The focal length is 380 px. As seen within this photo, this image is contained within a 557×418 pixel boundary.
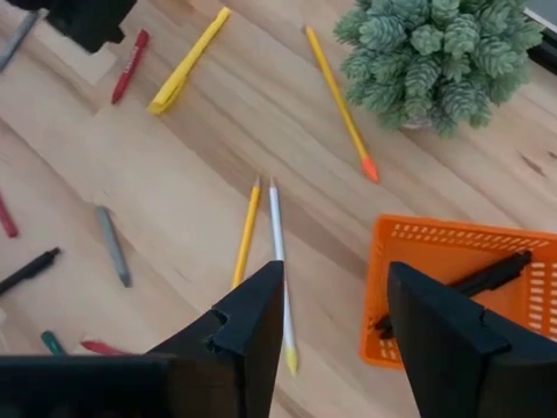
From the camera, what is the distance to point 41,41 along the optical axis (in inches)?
17.67

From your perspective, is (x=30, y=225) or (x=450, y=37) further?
(x=30, y=225)

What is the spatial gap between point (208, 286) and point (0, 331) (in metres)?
0.22

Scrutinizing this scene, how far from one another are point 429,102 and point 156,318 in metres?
0.31

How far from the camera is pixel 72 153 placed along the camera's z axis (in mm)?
417

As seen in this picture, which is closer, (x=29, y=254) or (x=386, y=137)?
(x=386, y=137)

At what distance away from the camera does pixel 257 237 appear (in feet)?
1.19

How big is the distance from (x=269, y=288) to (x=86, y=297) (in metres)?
0.36

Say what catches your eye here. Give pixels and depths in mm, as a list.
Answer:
- orange bin (476, 285): 309 mm
- whitish pencil (279, 251): 353 mm
- black pen (497, 275): 307 mm
- yellow pencil (246, 232): 362 mm

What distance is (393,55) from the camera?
252 millimetres

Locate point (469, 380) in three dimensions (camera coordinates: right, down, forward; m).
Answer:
(0.033, 0.030, 0.063)

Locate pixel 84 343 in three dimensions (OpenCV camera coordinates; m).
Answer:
(-0.188, 0.130, 0.377)

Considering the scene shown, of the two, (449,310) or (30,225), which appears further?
(30,225)

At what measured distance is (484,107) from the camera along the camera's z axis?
26.4 centimetres

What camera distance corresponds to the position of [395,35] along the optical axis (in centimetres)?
24.0

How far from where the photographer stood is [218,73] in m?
0.40

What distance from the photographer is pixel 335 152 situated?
1.184 ft

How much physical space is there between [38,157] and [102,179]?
82 mm
